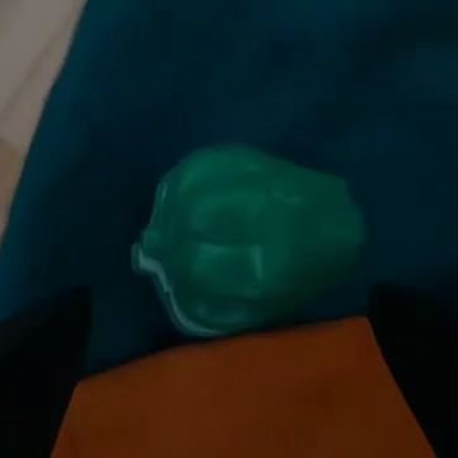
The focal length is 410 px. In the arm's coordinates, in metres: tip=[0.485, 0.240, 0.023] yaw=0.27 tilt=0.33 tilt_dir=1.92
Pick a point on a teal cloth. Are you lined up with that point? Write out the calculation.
Teal cloth: at (396, 116)
Going straight down, the gripper lands at: (232, 304)
Gap right in the image ≈ 0.051 m
Gap up in the image ≈ 0.053 m
Image right, in the arm's axes = (cos(yaw), sin(yaw)) = (cos(0.27), sin(0.27)) = (0.964, 0.267)
Image up, in the arm's axes = (-sin(yaw), cos(yaw)) = (-0.267, 0.964)
Move = gap right × image right + gap up × image up = 0.051 × (0.964, 0.267) + 0.053 × (-0.267, 0.964) = (0.035, 0.065) m
Goal = tip + move = (0.485, 0.240) + (0.035, 0.065) = (0.520, 0.305) m
Distance to move = √(0.035² + 0.065²) = 0.074 m
Lined up (within 0.02 m)? 0.074 ≥ 0.02, so no
